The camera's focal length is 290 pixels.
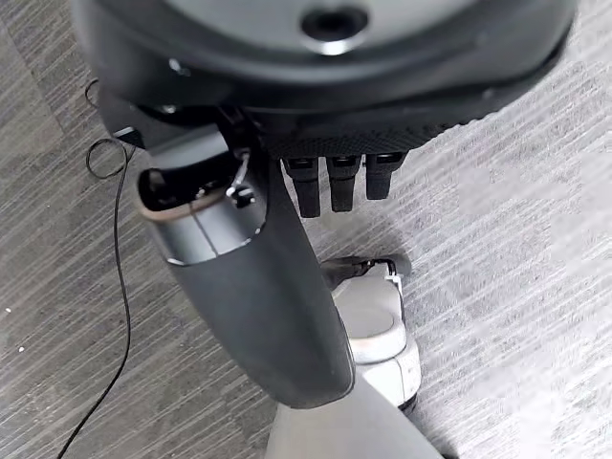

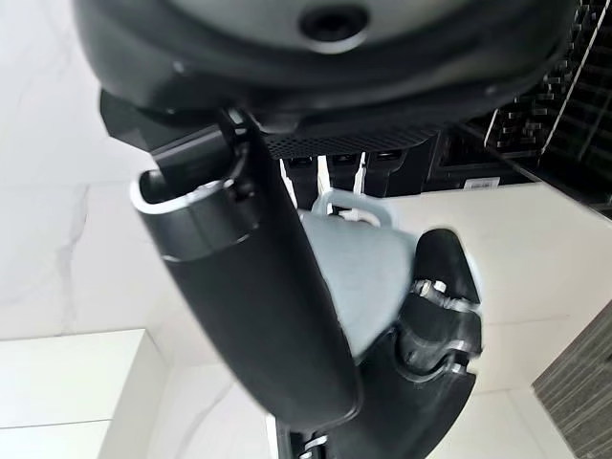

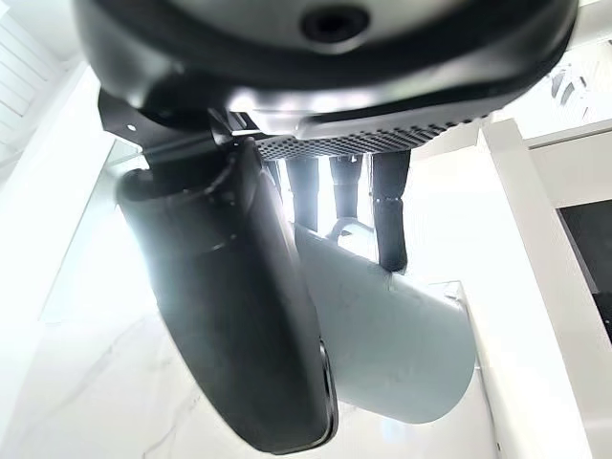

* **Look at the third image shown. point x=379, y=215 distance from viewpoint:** 139 mm
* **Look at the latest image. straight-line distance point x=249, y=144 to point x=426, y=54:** 38 mm
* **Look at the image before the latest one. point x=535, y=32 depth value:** 44 mm
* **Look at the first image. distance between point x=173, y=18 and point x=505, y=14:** 52 mm
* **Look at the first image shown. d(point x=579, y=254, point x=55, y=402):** 1170 mm
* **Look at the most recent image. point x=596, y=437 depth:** 215 mm
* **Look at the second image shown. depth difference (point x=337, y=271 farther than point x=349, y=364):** 27 mm
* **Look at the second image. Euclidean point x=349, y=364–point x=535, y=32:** 92 mm
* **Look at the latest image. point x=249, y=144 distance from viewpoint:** 64 mm
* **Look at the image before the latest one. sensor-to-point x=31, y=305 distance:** 865 mm
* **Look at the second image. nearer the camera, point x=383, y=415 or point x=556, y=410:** point x=383, y=415
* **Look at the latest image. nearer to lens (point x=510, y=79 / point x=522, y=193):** point x=510, y=79
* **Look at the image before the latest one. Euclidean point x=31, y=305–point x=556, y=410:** 1759 mm
